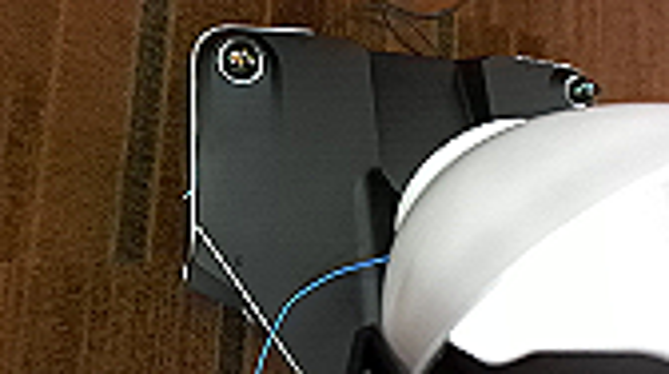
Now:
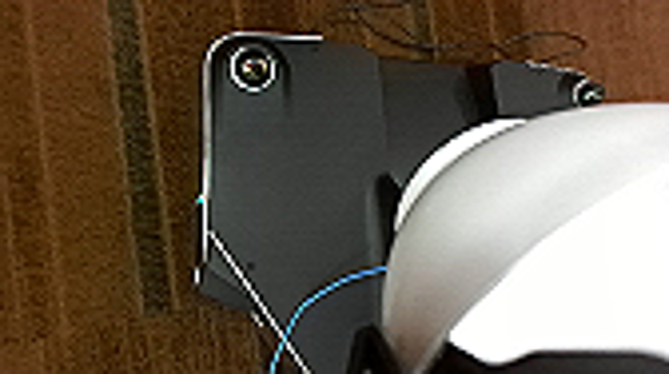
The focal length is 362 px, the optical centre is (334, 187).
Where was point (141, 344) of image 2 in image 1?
[105, 288]
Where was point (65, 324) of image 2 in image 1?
[33, 252]
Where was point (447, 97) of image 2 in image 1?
[455, 102]
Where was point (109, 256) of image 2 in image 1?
[93, 195]
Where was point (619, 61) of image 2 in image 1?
hidden
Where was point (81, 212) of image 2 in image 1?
[75, 146]
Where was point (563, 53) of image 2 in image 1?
hidden
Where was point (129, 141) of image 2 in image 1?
[138, 88]
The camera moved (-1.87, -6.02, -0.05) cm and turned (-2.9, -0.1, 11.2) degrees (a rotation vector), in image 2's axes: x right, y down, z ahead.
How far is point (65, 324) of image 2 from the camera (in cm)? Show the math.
Match in image 1: (33, 252)
Lens distortion: small
With the camera's turn undone = (33, 252) rotated by (2.9, 0.1, -11.2) degrees = (54, 289)
Parallax in y = 289 − 324 = -35 px
Pixels from centre = 289 − 187 = 102 px
Depth = (focal length × move down − pixels from centre × move ahead) / parallax = (362 × (-6.02) − 102 × (-0.05)) / (-35) = (-2179.24 − (-5.1)) / (-35) = -2174.14 / (-35) = 62.1 cm
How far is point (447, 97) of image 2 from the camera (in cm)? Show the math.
Match in image 1: (455, 102)
Lens distortion: small
With the camera's turn undone = (455, 102) rotated by (2.9, 0.1, -11.2) degrees = (437, 60)
Parallax in y = 60 − 97 = -37 px
Pixels from centre = 60 − 187 = -127 px
Depth = (focal length × move down − pixels from centre × move ahead) / parallax = (362 × (-6.02) − (-127) × (-0.05)) / (-37) = (-2179.24 − 6.35) / (-37) = -2185.59 / (-37) = 59.1 cm
